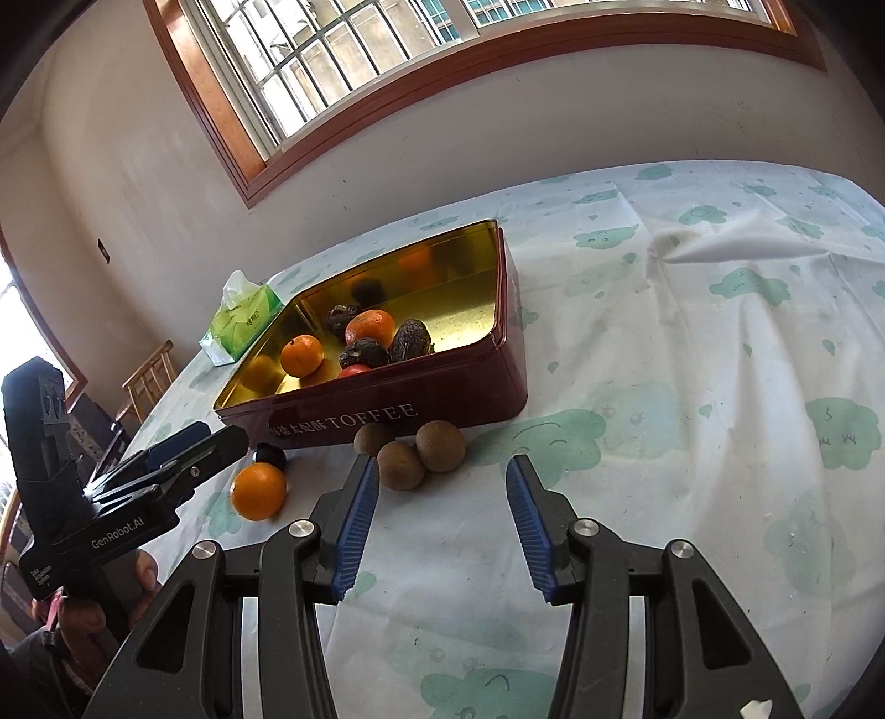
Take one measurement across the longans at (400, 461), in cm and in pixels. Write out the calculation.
Physical size ≈ 2.5 cm
Endpoints: (397, 440), (406, 490)
Size in the image = sqrt((406 - 397)^2 + (490 - 440)^2) = 51 px
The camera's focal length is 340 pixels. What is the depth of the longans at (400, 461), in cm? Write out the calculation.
Distance = focal length * physical size / size in the image = 340 * 2.5 / 51 = 16.7 cm
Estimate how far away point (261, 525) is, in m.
0.190
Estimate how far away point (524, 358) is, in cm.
19.7
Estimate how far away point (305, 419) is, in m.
0.206
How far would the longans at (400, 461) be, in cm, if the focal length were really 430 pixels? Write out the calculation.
Distance = focal length * physical size / size in the image = 430 * 2.5 / 51 = 21.1 cm
